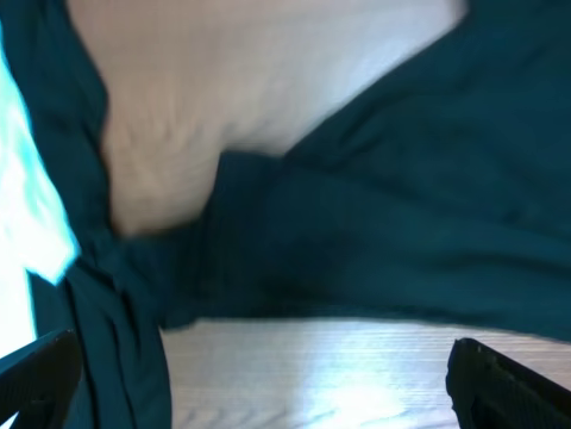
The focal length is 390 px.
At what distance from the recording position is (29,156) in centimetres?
33.3

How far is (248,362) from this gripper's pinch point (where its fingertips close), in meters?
0.309

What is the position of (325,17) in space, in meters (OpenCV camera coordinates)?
(0.034, -0.172, 0.338)

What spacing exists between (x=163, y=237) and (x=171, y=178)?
0.058m

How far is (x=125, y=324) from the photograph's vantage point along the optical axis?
0.366m

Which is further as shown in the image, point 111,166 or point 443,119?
point 111,166

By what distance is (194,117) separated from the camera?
35.5cm

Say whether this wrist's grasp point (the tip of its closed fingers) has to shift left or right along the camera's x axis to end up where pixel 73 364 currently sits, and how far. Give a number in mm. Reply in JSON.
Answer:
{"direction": "left", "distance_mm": 46}

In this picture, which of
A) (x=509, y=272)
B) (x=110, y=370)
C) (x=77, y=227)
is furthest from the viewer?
(x=110, y=370)

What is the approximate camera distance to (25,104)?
0.335 metres

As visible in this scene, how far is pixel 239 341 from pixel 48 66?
31.2 cm

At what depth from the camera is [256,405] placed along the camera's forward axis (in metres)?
0.386

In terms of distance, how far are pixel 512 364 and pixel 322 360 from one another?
0.317m

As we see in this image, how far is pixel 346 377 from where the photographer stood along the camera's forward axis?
376 mm

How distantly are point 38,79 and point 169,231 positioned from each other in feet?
0.590

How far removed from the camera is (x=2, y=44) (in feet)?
1.097

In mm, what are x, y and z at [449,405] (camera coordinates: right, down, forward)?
(155, 182, 373)

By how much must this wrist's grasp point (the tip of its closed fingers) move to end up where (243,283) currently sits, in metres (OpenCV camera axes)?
(-0.034, 0.030, 0.265)

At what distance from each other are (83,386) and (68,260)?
14.0 cm

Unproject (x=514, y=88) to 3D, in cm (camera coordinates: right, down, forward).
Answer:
(19.2, -10.5, 33.2)

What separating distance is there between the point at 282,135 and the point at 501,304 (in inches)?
9.78

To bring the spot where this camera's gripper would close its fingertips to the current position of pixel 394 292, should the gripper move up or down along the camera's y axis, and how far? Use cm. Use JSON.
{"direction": "down", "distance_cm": 3.7}

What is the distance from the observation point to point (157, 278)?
357mm

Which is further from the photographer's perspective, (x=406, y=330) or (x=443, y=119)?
(x=406, y=330)

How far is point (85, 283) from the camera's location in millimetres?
346

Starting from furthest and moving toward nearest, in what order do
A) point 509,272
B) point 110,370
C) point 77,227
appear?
point 110,370 > point 509,272 > point 77,227

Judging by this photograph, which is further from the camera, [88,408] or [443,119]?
[88,408]
